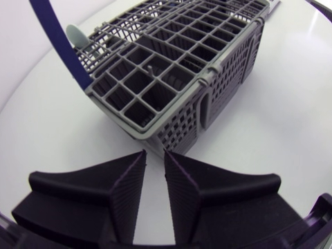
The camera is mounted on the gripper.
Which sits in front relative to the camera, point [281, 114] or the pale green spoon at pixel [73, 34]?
pale green spoon at pixel [73, 34]
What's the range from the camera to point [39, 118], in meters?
0.276
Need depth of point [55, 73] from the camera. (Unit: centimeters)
33.6
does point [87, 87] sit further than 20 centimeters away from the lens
no
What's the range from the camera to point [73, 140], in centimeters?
23.3
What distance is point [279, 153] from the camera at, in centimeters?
16.7
